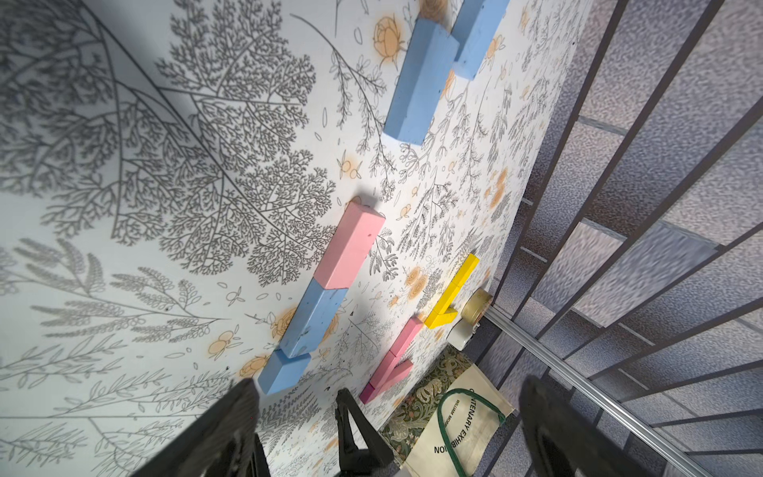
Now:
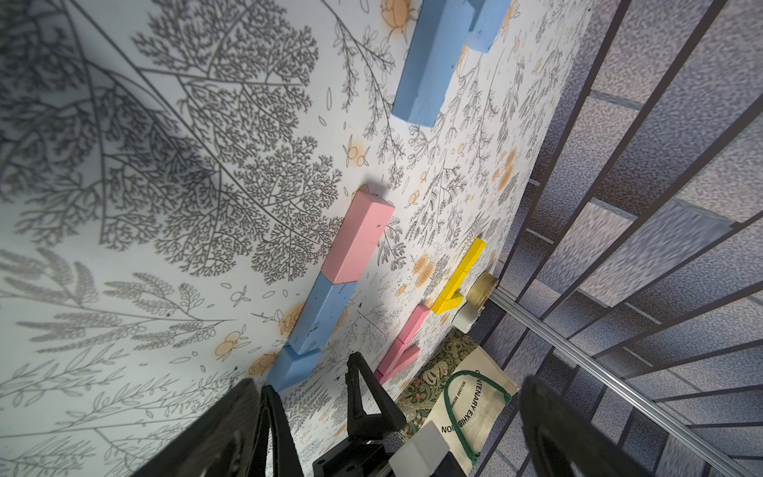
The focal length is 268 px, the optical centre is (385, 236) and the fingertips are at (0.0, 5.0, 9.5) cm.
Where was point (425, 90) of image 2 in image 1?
[412, 111]
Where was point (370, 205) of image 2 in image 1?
[362, 215]
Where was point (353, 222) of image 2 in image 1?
[345, 231]
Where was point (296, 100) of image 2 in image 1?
[295, 117]
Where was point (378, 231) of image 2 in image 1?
[369, 241]
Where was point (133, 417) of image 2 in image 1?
[126, 410]
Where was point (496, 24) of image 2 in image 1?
[481, 55]
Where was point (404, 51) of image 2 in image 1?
[394, 77]
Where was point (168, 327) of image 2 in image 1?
[166, 321]
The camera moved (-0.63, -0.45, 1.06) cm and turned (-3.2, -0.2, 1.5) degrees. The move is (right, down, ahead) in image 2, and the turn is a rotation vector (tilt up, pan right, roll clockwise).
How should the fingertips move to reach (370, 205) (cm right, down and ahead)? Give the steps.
Match in image 1: (362, 215)
Lens distortion: small
Without the rotation = (362, 215) rotated by (3.2, 0.2, -1.5) degrees = (362, 200)
Disparity in x = 362 - 370 = -8 px, too small to triangulate
Depth: about 16.7 cm
Right of the camera = (x - centre x) * depth / focal length = (370 - 385) * 16.7 / 268 = -0.9 cm
Down from the camera = (y - centre y) * depth / focal length = (205 - 236) * 16.7 / 268 = -1.9 cm
Offset = (right, down, depth) - fingertips = (-0.9, -1.9, 16.7) - (0.0, 5.0, 9.5) = (-0.9, -6.9, 7.2) cm
If I closed now, would that point be between the fingertips? no
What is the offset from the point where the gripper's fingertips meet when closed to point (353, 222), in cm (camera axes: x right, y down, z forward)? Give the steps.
Match in image 1: (345, 231)
Lens distortion: small
Without the rotation = (345, 231) rotated by (3.2, 0.2, -1.5) degrees = (346, 217)
Disparity in x = 346 - 353 = -7 px, too small to triangulate
Depth: about 17.2 cm
Right of the camera = (x - centre x) * depth / focal length = (353 - 385) * 17.2 / 268 = -2.1 cm
Down from the camera = (y - centre y) * depth / focal length = (222 - 236) * 17.2 / 268 = -0.9 cm
Offset = (right, down, depth) - fingertips = (-2.1, -0.9, 17.2) - (0.0, 5.0, 9.5) = (-2.1, -5.9, 7.7) cm
If I closed now, would that point be between the fingertips? no
